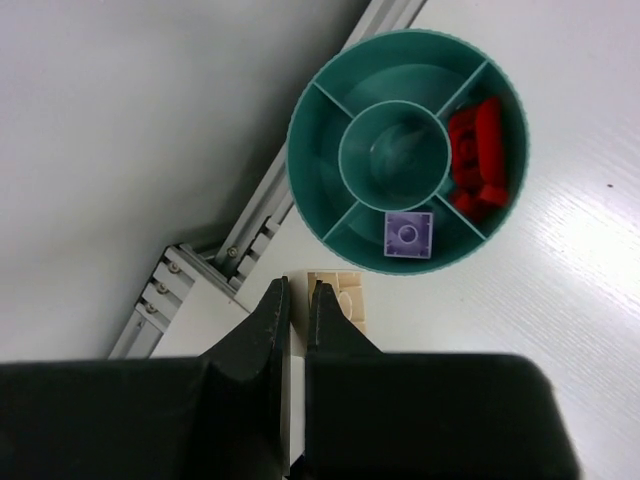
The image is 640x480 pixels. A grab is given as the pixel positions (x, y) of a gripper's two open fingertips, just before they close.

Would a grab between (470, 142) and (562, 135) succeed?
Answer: Yes

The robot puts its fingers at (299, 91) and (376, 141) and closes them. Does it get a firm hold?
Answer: Yes

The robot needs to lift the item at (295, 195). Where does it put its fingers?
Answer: [[423, 192], [495, 244]]

